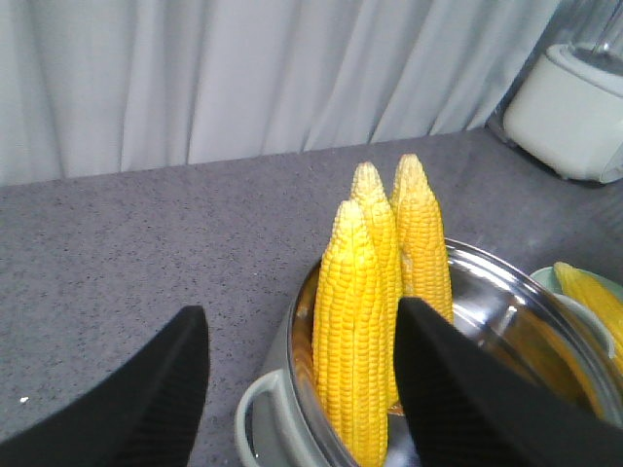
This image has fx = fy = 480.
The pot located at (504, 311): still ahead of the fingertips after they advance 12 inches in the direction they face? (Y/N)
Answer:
N
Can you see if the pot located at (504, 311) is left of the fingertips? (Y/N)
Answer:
N
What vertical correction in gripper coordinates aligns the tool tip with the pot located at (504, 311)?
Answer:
5.9 inches down
